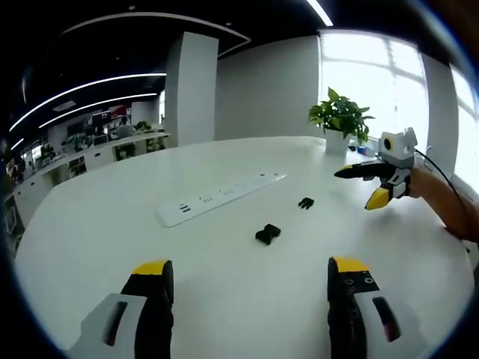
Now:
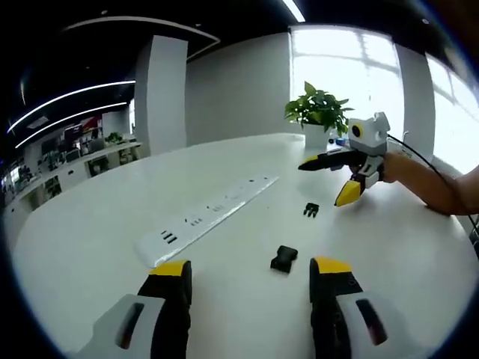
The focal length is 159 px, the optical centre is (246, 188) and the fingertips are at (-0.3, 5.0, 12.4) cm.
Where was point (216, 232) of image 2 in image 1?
[222, 209]
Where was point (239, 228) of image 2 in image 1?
[240, 208]
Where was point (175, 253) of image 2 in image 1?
[187, 219]
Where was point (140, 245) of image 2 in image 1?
[159, 211]
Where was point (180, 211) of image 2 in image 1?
[197, 192]
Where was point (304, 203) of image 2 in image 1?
[303, 198]
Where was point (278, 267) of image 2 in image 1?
[261, 237]
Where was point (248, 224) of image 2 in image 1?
[249, 206]
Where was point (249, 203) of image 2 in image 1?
[255, 192]
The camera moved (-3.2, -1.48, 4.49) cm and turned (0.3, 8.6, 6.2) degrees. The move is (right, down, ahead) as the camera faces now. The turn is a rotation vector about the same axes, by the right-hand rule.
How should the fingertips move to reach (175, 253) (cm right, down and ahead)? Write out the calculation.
Match in image 1: (187, 219)
Lens distortion: too large to triangulate
Estimated depth ≈ 14.9 cm
Right of the camera ≈ -7.7 cm
Down from the camera ≈ 7.0 cm
Offset = (right, down, depth) - fingertips = (-7.7, 7.0, 14.9) - (-0.3, 5.0, 12.4) = (-7.4, 2.0, 2.5) cm
Would closing now pinch that exact spot? no
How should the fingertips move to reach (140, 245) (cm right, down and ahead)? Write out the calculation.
Match in image 1: (159, 211)
Lens distortion: too large to triangulate
Estimated depth ≈ 15.1 cm
Right of the camera ≈ -12.9 cm
Down from the camera ≈ 6.9 cm
Offset = (right, down, depth) - fingertips = (-12.9, 6.9, 15.1) - (-0.3, 5.0, 12.4) = (-12.6, 1.9, 2.7) cm
Would closing now pinch that exact spot? no
